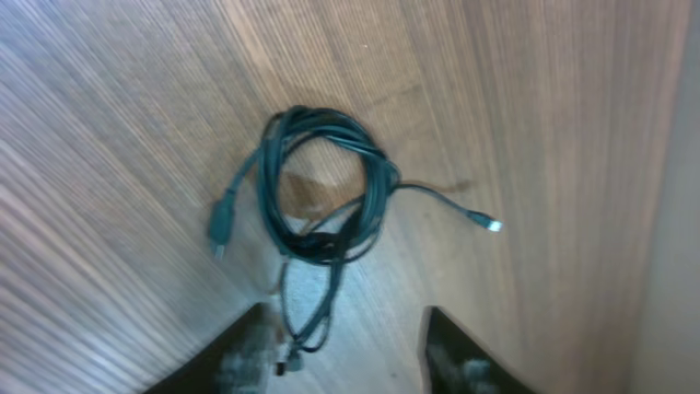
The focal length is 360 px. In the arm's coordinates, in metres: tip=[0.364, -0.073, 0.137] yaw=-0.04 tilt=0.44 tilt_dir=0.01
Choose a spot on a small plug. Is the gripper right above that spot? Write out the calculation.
Small plug: pixel (222, 209)
Going straight down, the gripper lands at: (246, 159)
Offset right in the picture ~ -0.018 m
Offset up in the picture ~ -0.031 m
Picture right, in the arm's axes = (cos(yaw), sin(yaw)) = (cos(-0.04), sin(-0.04)) = (0.999, -0.040)
Picture up, in the arm's axes = (-sin(yaw), cos(yaw)) = (0.040, 0.999)
Move = offset right * picture right + offset up * picture up = -0.018 * (0.999, -0.040) + (-0.031) * (0.040, 0.999) = (-0.019, -0.030) m
Goal = tip + move = (0.364, -0.073) + (-0.019, -0.030) = (0.345, -0.103) m
Length of the move = sqrt((-0.019)**2 + (-0.030)**2) = 0.036 m
Lined up (within 0.02 m)? 0.036 >= 0.02, so no
